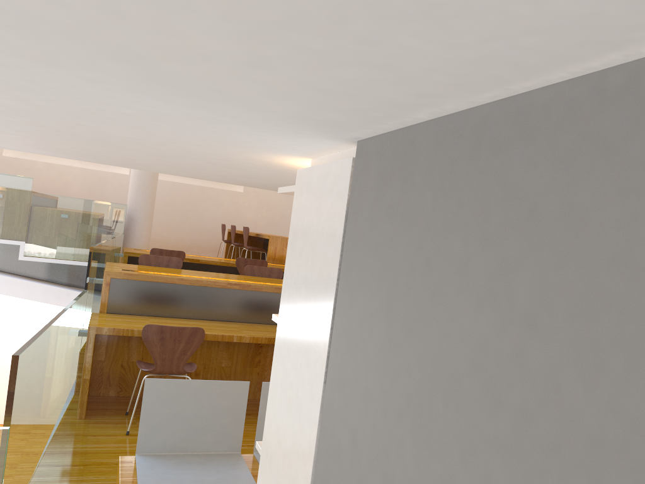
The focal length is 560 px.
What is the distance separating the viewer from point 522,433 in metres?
0.55

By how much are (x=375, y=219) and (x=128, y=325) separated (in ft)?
10.6

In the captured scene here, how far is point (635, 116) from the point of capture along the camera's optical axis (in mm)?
472

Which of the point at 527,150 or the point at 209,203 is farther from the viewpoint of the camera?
the point at 209,203

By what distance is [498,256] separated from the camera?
0.62 meters

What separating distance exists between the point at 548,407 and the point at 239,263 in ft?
20.2

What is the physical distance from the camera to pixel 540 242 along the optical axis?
0.56 m

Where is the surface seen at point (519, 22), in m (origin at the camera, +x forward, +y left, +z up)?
(0.44, -0.15, 0.17)

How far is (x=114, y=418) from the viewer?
3.70 m

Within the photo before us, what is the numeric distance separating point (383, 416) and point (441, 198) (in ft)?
1.08

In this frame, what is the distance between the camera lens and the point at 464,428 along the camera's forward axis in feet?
2.09

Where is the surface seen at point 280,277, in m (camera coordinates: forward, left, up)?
(5.49, 0.41, -0.35)

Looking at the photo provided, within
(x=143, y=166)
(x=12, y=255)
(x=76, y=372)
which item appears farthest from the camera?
(x=12, y=255)

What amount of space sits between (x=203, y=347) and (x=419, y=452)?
3.81 metres

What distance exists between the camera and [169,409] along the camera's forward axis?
2.43 meters

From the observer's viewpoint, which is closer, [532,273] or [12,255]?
[532,273]

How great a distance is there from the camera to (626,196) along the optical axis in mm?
471

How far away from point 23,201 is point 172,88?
22.0 feet

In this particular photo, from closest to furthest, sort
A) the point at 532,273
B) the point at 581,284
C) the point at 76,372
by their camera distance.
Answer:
1. the point at 581,284
2. the point at 532,273
3. the point at 76,372

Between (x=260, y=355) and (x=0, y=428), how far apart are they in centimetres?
250

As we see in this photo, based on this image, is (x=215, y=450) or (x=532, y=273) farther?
(x=215, y=450)

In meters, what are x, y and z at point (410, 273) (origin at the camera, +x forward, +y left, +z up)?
(0.79, -0.13, -0.05)

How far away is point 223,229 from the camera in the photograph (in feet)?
33.5
